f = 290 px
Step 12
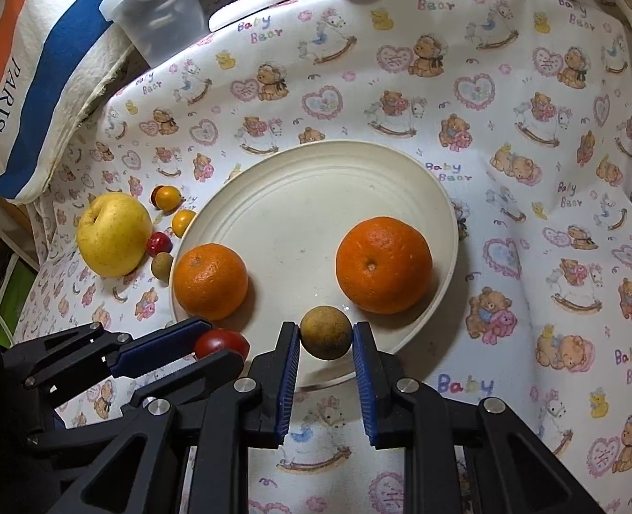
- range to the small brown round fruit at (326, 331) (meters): 0.115
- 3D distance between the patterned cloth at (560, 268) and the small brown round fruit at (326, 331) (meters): 0.166
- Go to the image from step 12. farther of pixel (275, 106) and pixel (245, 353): pixel (275, 106)
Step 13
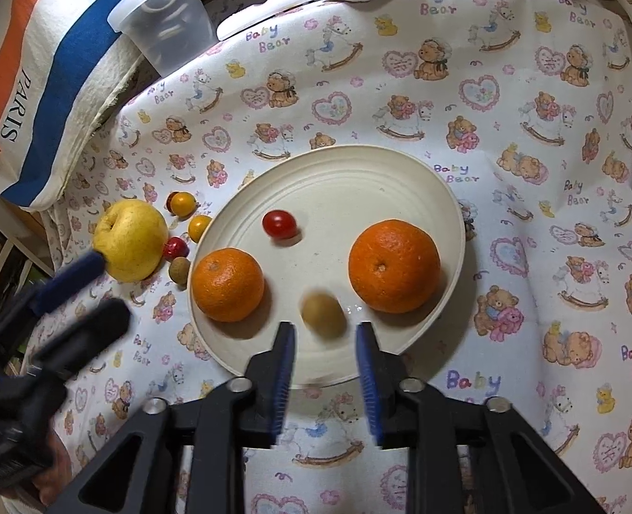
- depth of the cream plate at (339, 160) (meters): 0.237
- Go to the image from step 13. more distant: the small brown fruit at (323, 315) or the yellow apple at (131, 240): yellow apple
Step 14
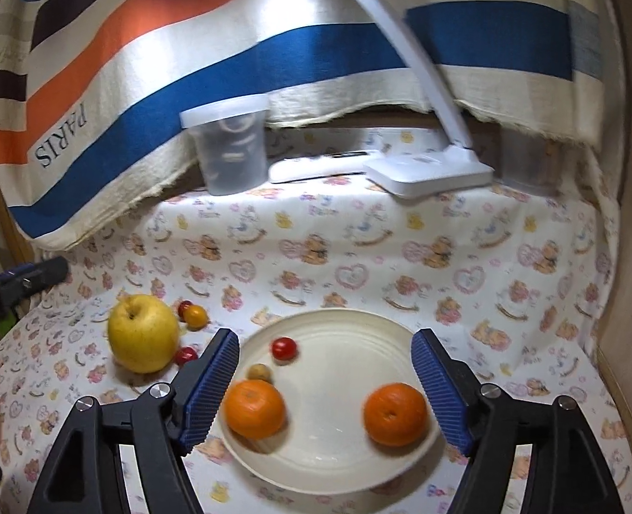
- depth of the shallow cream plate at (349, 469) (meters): 0.169
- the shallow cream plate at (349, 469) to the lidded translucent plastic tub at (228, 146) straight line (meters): 0.324
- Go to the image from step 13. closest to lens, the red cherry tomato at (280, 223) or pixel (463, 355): pixel (463, 355)
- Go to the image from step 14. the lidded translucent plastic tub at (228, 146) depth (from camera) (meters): 0.287
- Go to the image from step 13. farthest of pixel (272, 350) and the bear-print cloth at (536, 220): bear-print cloth at (536, 220)
